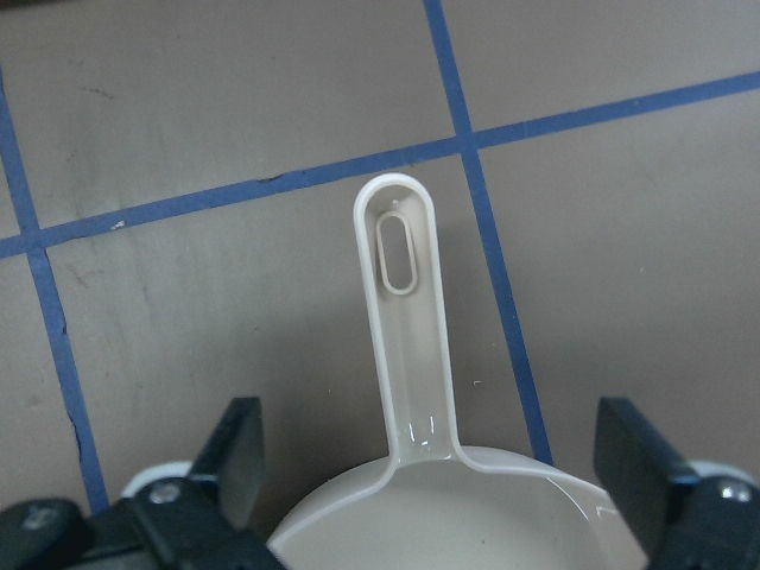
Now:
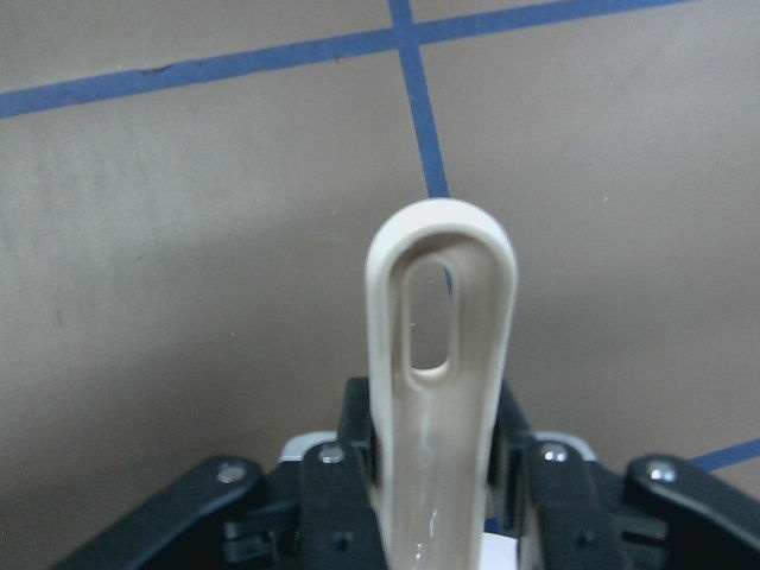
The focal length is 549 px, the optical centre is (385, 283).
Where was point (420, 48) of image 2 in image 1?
[479, 151]
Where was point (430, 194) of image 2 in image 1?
[490, 270]
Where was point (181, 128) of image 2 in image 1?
[288, 224]
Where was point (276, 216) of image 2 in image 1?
[364, 292]
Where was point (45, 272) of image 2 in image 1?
[182, 342]
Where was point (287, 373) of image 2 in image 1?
[376, 424]
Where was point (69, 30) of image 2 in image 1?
[203, 152]
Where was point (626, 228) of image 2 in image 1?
[662, 294]
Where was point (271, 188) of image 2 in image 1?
[360, 269]
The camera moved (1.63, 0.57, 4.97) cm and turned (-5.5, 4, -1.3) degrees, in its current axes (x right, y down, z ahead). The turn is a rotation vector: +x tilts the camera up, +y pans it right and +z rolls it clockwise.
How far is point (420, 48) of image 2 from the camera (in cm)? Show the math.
In image 1: (479, 151)
Lens distortion: small
Without the rotation = (479, 151) rotated by (5.5, -4, 1.3) degrees = (446, 97)
Disparity in y = 97 − 48 = 49 px
Pixels from centre = 97 − 283 = -186 px
Depth = (focal length × move down − pixels from centre × move ahead) / disparity = (549 × 0.57 − (-186) × 4.97) / 49 = (312.93 − (-924.42)) / 49 = 1237.35 / 49 = 25.3 cm
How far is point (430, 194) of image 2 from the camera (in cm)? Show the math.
In image 1: (490, 270)
Lens distortion: small
Without the rotation = (490, 270) rotated by (5.5, -4, 1.3) degrees = (452, 219)
Disparity in y = 219 − 194 = 25 px
Pixels from centre = 219 − 283 = -64 px
Depth = (focal length × move down − pixels from centre × move ahead) / disparity = (549 × 0.57 − (-64) × 4.97) / 25 = (312.93 − (-318.08)) / 25 = 631.01 / 25 = 25.2 cm
